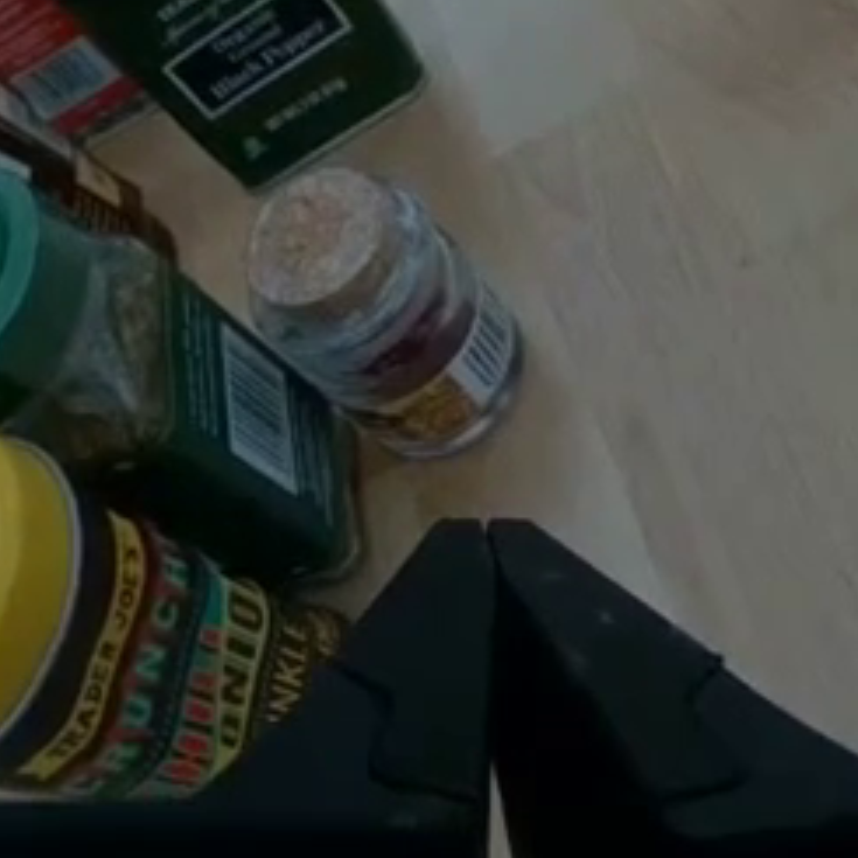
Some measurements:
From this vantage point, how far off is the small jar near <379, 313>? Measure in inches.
It's about 8.6 inches away.
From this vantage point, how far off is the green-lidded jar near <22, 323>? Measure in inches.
It's about 6.8 inches away.
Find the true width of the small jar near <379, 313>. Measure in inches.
About 1.5 inches, judging by the image.
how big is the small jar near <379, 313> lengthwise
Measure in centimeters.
close to 6.9 centimeters
